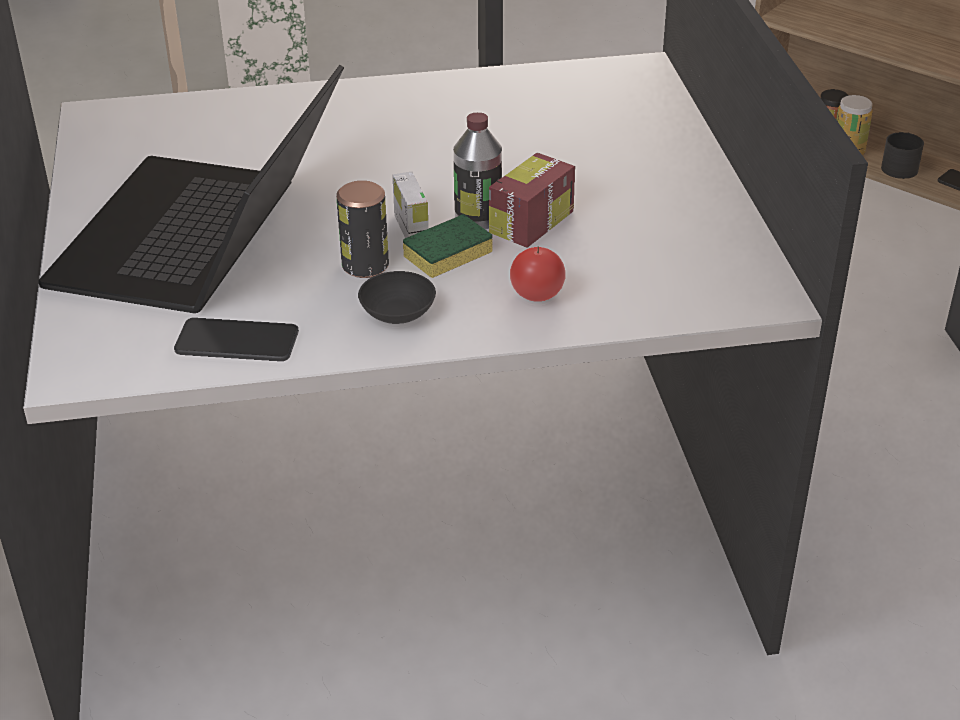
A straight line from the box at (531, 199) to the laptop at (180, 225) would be 0.51 meters long.
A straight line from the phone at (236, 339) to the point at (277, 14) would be 1.69 meters long.
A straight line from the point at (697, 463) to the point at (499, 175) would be 0.80 meters long.
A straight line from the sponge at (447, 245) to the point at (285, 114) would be 0.51 meters long.
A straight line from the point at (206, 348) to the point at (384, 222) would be 0.30 meters long.
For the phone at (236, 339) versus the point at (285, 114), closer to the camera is the phone at (236, 339).
